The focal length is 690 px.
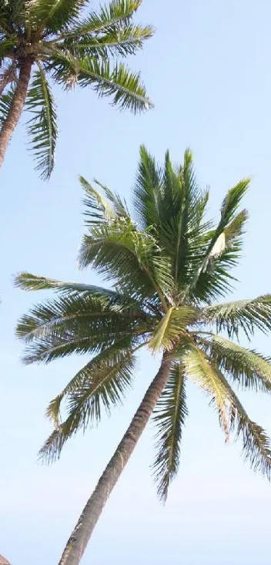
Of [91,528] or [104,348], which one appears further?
[104,348]

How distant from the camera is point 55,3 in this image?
1185 centimetres

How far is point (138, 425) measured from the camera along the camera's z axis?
1133 centimetres

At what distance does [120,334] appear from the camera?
1285 centimetres

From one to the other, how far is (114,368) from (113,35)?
6.59m

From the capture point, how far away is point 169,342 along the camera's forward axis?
10.6 m

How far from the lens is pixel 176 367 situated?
13086mm

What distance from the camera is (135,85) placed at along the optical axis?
14.1 meters

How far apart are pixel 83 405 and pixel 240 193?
4.78m

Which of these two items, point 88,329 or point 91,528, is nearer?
point 91,528

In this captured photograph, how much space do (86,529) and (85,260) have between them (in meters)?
4.38

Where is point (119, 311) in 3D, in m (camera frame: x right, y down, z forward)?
(-0.29, 0.55, 12.80)

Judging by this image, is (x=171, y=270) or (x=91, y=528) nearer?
(x=91, y=528)

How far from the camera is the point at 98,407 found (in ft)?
40.4

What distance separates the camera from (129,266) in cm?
1233

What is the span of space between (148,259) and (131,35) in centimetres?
487

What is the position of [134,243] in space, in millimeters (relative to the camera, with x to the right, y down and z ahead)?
(-20, -655, 11706)

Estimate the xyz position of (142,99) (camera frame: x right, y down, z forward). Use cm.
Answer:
(15, -374, 1413)

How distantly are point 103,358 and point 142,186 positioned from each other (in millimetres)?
3808

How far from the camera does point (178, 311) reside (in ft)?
37.6

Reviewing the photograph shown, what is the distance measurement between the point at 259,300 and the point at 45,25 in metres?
6.29
